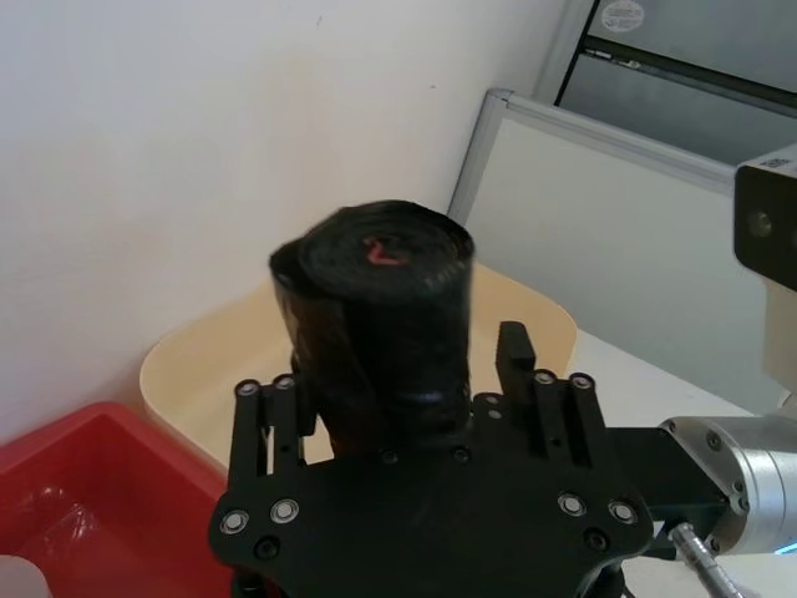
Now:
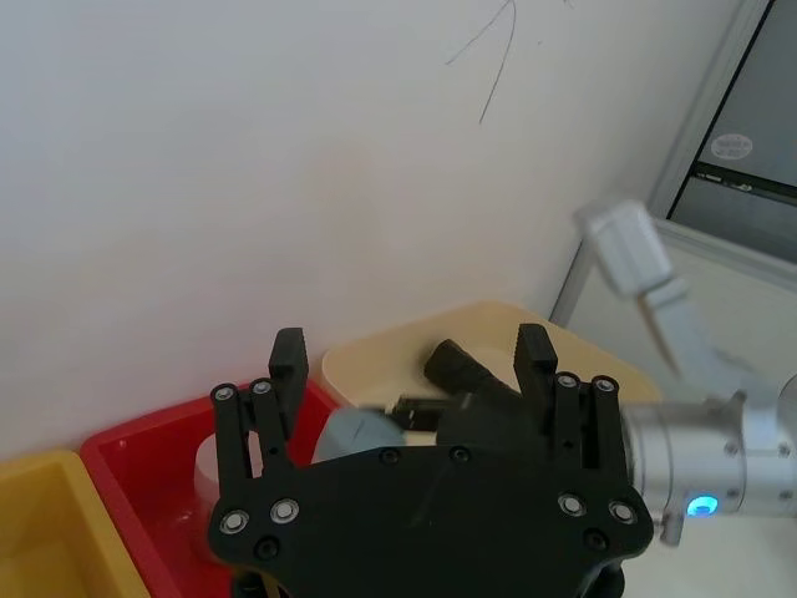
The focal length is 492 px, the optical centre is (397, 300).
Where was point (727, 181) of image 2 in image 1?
[616, 57]
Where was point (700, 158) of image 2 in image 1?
[589, 31]
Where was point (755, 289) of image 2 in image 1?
[659, 185]
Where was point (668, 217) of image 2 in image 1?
[556, 103]
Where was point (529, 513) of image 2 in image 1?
on the gripper
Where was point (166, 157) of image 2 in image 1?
out of view
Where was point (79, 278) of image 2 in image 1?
out of view
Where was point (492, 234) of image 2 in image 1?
[366, 146]
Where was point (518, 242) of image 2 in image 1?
[399, 151]
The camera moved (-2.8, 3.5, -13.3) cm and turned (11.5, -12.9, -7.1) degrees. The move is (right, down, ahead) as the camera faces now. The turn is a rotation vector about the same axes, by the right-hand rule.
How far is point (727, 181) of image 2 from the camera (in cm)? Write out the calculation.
In image 1: (616, 57)
Lens distortion: small
With the camera's turn undone = (616, 57) rotated by (-11.5, 12.9, 7.1) degrees = (768, 182)
Disparity in x = 768 - 727 = 41 px
Pixels from centre = 768 - 397 = 371 px
Depth = (focal length · move right - pixels from centre · move ahead) / disparity = (492 · (-2.8) - 371 · (-13.3)) / 41 = (-1377.6 - (-4934.3)) / 41 = 3556.7 / 41 = 86.7 cm
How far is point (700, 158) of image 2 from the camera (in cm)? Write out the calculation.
In image 1: (589, 31)
Lens distortion: small
With the camera's turn undone = (589, 31) rotated by (-11.5, 12.9, 7.1) degrees = (736, 156)
Disparity in x = 736 - 700 = 36 px
Pixels from centre = 736 - 397 = 339 px
Depth = (focal length · move right - pixels from centre · move ahead) / disparity = (492 · (-2.8) - 339 · (-13.3)) / 36 = (-1377.6 - (-4508.7)) / 36 = 3131.1 / 36 = 87.0 cm
